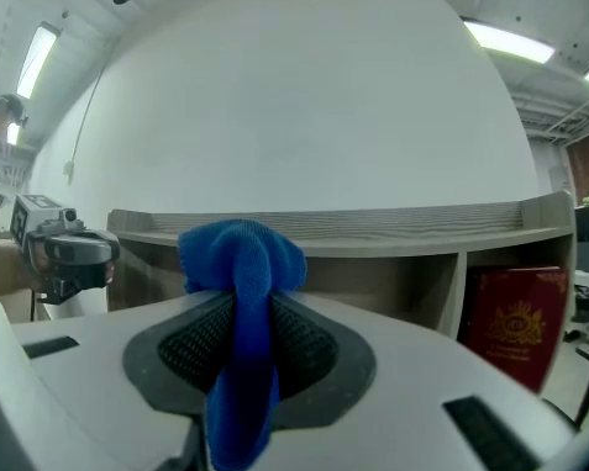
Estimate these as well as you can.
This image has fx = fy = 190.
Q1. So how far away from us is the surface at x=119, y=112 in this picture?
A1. About 53 cm.

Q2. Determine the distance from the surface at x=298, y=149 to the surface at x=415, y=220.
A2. About 26 cm.

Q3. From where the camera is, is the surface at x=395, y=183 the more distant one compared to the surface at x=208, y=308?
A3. Yes.

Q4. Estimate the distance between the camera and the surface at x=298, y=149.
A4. About 37 cm.

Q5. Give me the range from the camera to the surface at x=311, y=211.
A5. About 33 cm.

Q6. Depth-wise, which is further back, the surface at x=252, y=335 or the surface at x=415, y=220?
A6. The surface at x=415, y=220.

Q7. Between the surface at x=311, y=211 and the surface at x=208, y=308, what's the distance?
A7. About 27 cm.

